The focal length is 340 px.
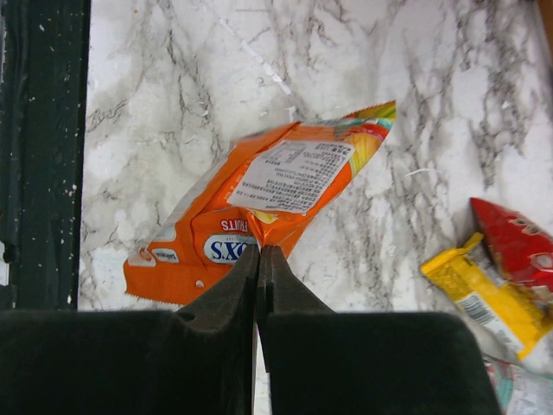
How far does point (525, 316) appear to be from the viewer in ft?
0.992

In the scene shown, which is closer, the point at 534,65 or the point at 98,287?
the point at 98,287

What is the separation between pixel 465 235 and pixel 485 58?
0.595 ft

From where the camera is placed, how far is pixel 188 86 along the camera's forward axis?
0.297 metres

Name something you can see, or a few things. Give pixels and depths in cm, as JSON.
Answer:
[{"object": "packet", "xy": [259, 203], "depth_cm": 17.0}]

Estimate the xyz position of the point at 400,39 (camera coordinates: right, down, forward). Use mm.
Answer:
(119, -165, 328)

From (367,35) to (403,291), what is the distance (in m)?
0.247

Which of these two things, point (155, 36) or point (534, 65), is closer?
point (155, 36)

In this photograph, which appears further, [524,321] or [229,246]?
[524,321]

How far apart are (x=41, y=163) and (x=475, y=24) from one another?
0.428 meters

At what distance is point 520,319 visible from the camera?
0.303 meters

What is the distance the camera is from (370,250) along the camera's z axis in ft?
1.041

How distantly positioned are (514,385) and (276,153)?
0.988ft

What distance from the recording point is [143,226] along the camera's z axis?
28.8cm

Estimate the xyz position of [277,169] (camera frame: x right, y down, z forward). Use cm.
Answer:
(0.0, -2.1, 18.1)

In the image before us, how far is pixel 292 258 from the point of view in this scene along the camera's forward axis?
0.306 metres

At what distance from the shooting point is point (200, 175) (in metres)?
0.296

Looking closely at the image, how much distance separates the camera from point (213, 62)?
30.1cm
